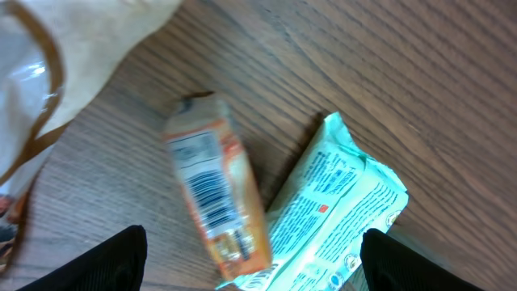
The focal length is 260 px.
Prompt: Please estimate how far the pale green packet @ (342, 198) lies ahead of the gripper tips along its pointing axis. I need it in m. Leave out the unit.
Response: 0.051

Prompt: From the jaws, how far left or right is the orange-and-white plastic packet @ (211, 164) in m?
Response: left by 0.016

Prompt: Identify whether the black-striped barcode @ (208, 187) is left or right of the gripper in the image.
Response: left

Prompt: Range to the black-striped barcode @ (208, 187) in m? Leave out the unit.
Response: 0.096

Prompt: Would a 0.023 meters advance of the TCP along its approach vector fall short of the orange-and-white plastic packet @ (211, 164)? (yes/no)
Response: no

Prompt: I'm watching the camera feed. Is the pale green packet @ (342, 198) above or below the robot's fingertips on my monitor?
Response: above

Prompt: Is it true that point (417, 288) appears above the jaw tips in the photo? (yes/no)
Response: no

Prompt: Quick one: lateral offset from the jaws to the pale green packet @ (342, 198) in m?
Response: right by 0.049

